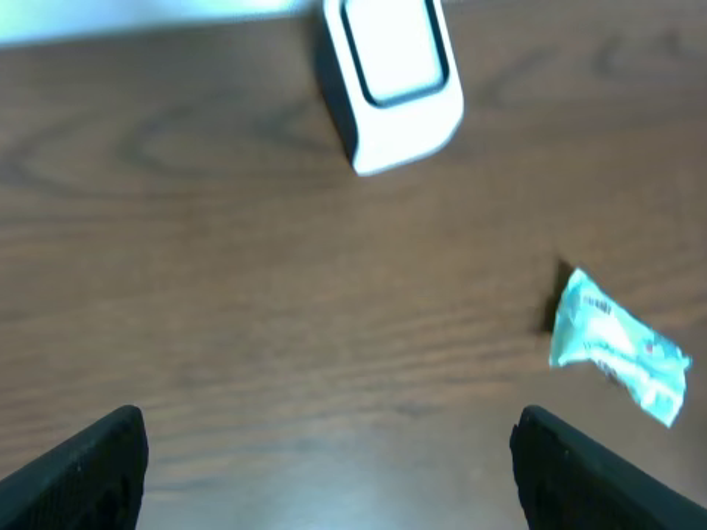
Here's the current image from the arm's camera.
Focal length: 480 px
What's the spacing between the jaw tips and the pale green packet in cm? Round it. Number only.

34

